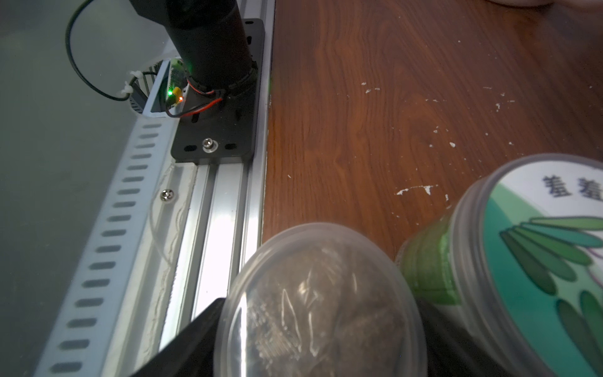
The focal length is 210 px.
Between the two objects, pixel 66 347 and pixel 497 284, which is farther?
pixel 66 347

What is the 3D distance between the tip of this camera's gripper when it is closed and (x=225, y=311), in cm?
3.8

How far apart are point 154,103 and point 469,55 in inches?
14.62

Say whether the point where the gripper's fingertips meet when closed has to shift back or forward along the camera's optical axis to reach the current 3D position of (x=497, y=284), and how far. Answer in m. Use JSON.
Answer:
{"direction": "back", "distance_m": 0.026}

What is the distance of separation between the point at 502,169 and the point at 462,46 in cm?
27.4

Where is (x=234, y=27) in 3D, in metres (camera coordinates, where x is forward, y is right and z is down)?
(0.188, -0.068, -0.135)

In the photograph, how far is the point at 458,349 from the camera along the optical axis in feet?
0.20

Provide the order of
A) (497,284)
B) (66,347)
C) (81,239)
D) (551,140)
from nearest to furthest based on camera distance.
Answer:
(497,284)
(66,347)
(81,239)
(551,140)

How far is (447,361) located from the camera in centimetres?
6.5

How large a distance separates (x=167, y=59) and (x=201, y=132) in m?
0.12

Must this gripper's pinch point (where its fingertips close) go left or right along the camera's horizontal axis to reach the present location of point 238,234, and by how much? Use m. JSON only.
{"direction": "left", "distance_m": 0.057}

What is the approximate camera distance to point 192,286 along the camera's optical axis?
5.94 inches

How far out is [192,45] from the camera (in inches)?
7.12

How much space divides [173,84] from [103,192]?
0.12m

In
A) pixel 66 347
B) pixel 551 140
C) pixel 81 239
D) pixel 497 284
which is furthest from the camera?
pixel 551 140

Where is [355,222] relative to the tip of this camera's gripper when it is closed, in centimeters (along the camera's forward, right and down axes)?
(7.3, 3.5, -2.6)

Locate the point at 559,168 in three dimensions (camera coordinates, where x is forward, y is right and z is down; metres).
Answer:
(0.086, 0.102, -0.008)

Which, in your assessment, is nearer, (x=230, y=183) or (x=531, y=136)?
(x=230, y=183)

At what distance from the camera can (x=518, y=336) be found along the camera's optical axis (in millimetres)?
65

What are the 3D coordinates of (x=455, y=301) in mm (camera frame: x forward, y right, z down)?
(84, 58, 42)

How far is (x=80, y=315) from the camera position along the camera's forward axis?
0.461 feet

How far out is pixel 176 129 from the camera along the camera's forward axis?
0.21 metres

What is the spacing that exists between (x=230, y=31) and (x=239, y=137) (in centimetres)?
8.6

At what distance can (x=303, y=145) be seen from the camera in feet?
0.67

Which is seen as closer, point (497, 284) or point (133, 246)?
point (497, 284)

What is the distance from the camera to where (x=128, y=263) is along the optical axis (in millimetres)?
156

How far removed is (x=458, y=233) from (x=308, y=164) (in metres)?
0.13
